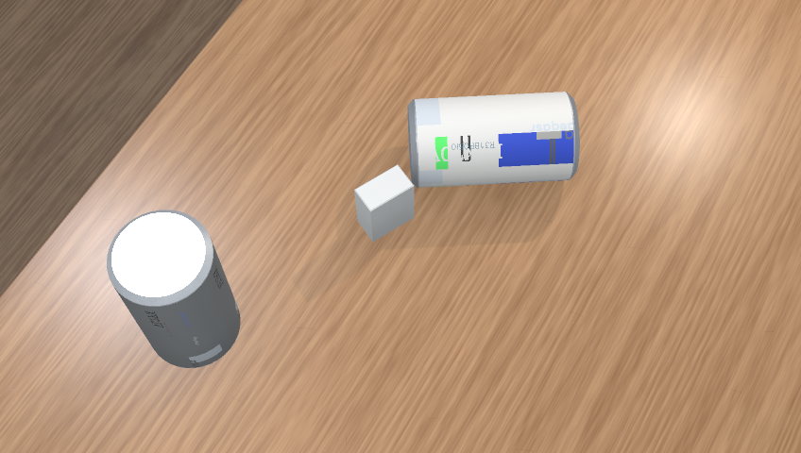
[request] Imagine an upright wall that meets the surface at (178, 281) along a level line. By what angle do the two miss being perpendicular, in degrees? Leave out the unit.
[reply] 0
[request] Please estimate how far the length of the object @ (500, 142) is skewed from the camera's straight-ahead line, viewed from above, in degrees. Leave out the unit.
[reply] 89
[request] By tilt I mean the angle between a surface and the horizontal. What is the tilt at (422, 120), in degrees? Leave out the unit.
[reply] 1
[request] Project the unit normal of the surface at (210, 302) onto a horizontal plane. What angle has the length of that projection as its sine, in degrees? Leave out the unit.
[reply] 90
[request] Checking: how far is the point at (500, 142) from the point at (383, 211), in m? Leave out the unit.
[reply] 0.10
